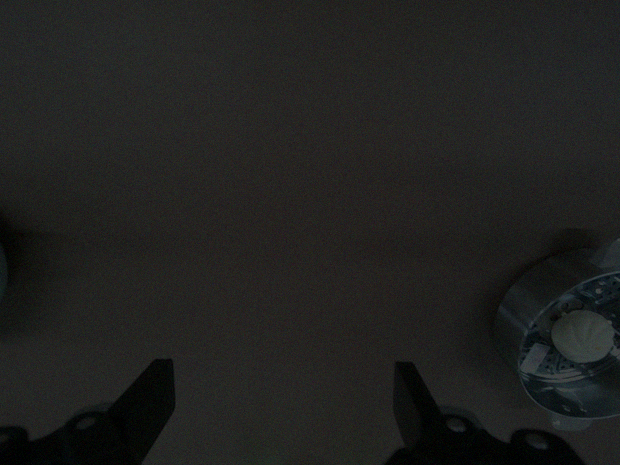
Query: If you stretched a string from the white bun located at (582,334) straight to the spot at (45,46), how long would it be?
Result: Roughly 80.4cm in a straight line.
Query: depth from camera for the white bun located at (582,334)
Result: Looks like 53.4cm.
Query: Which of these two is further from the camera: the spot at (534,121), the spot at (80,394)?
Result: My answer is the spot at (80,394).
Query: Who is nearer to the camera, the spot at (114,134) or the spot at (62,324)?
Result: Should be the spot at (114,134).
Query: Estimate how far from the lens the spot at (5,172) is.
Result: Estimated at 49.6cm.
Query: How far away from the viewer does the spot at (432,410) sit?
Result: It's 11.5cm away.
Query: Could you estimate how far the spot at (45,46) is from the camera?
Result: It's 44.5cm away.
